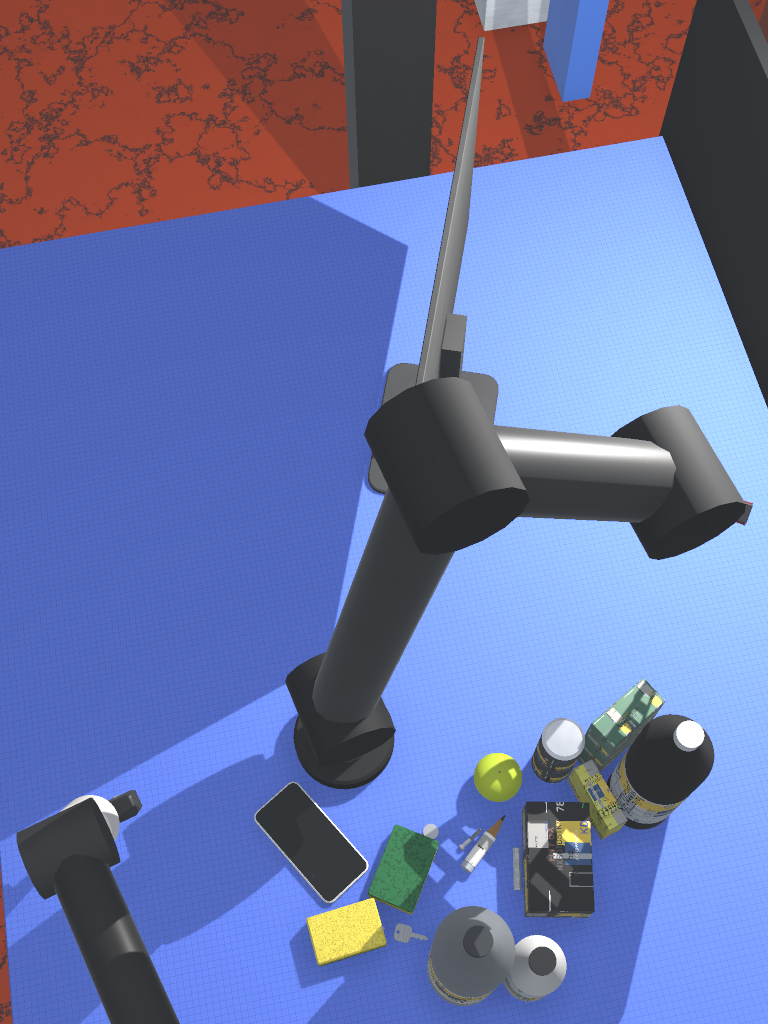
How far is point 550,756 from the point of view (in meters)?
1.528

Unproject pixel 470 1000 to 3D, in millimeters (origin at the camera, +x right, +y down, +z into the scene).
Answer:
(99, 558, 1429)

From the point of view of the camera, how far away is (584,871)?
1528 millimetres

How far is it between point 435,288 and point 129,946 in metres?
0.746

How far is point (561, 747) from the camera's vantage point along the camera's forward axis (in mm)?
1524

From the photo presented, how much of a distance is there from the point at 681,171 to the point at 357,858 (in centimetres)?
120.6

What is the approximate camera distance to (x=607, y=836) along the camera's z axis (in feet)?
5.273

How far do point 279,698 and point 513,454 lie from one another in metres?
0.769

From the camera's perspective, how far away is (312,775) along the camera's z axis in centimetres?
162.3

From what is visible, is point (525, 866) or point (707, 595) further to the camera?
point (707, 595)

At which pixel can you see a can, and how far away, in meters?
[558,750], 1.522 meters

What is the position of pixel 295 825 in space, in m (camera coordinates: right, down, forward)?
(-0.114, 0.403, 1.611)

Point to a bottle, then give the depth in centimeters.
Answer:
[536,968], 138.2 centimeters

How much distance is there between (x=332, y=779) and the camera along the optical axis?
160.9cm

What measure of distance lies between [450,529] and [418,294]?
1.019m

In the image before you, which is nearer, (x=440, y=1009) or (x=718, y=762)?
(x=440, y=1009)

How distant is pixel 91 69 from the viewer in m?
3.231

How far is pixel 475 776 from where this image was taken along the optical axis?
1.606 metres

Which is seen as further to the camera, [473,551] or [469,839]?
[473,551]
